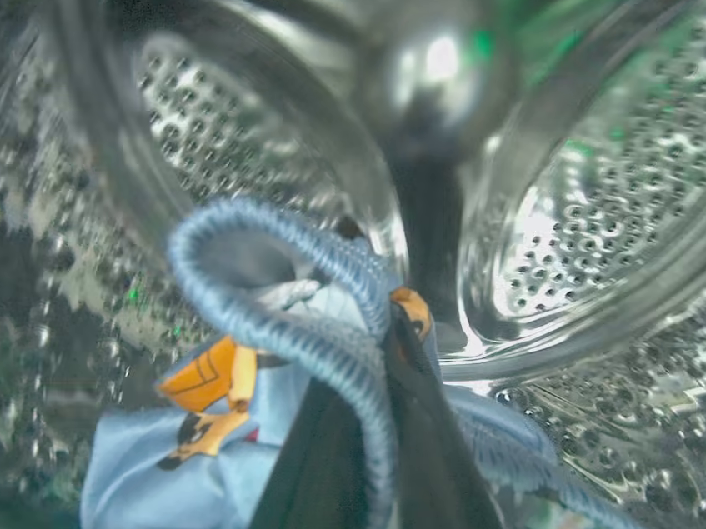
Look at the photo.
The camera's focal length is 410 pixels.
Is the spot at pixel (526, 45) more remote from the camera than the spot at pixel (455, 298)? no
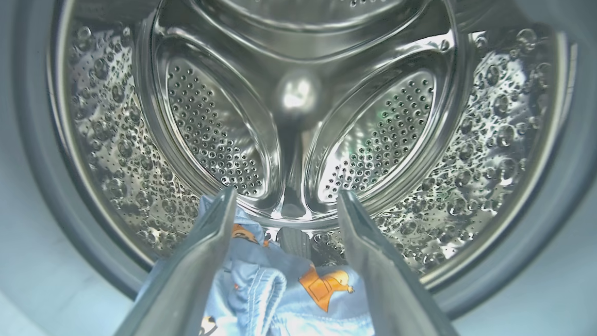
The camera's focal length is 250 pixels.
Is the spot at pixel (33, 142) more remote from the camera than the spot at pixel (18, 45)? yes
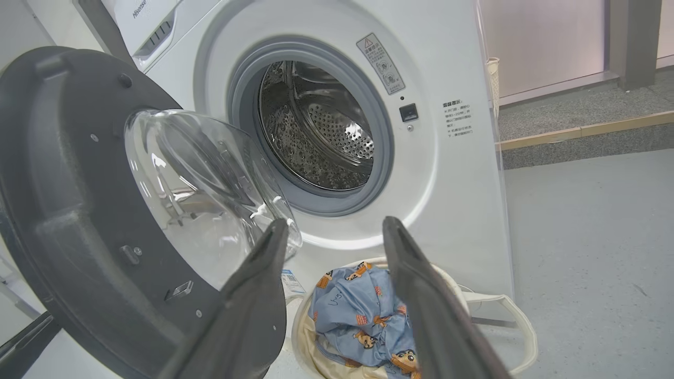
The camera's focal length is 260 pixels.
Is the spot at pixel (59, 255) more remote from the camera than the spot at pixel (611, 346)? no
